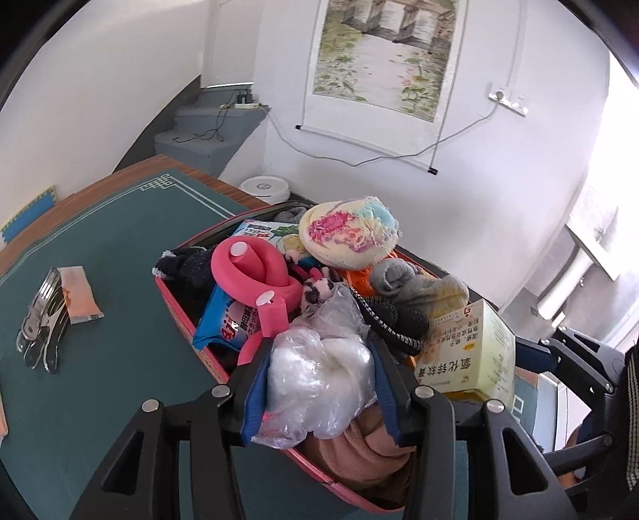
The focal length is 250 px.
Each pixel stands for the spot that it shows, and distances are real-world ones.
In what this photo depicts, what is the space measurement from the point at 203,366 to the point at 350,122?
120.3 cm

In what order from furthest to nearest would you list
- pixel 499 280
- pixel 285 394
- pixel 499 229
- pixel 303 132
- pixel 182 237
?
pixel 303 132, pixel 499 280, pixel 499 229, pixel 182 237, pixel 285 394

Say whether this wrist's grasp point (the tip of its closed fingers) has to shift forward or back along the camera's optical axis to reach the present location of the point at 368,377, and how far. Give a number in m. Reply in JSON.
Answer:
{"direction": "back", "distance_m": 0.028}

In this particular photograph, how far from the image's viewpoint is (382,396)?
8.8cm

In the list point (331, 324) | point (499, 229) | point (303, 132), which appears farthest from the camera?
point (303, 132)

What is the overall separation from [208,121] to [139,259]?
5.000 feet

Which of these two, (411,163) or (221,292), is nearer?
(221,292)

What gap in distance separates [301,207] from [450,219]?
3.219 ft

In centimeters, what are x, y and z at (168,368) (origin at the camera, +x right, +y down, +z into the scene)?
(-13.0, 7.3, 16.8)

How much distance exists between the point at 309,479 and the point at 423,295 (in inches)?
5.77

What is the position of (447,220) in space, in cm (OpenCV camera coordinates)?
(57.8, -28.4, 101.4)

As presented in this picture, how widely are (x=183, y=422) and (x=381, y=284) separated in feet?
0.42

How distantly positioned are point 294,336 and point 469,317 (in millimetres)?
89

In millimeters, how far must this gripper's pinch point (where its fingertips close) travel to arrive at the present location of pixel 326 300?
25

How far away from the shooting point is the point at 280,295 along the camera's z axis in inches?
5.25

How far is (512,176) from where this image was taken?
0.71m

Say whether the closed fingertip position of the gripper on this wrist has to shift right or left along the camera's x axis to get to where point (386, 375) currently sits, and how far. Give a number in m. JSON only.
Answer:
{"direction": "right", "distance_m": 0.025}

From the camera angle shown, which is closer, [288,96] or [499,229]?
[499,229]

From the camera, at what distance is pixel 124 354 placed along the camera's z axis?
0.536 ft

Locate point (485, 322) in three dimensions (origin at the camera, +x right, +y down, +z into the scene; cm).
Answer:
(8.0, 2.0, 10.0)

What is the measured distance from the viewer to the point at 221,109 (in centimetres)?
117.6

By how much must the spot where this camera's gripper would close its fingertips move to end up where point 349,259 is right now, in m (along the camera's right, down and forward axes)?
(0.017, -0.049, 0.025)

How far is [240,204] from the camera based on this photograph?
0.36 m

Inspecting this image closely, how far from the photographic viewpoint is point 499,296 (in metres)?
1.04

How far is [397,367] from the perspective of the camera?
0.09 meters

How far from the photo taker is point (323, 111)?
104.0 centimetres

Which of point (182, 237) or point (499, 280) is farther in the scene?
point (499, 280)
